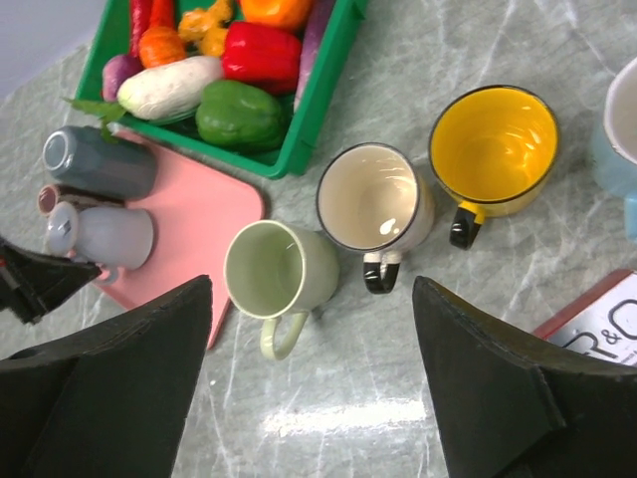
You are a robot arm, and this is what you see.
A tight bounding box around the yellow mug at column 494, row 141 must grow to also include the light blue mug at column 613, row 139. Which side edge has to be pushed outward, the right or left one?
right
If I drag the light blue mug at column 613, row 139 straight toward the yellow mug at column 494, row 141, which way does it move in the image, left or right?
left
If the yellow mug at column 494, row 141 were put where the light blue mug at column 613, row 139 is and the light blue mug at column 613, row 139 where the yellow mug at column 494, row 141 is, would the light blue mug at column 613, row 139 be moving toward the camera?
no
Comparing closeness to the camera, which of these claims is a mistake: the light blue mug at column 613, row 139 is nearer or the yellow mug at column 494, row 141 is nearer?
the yellow mug is nearer
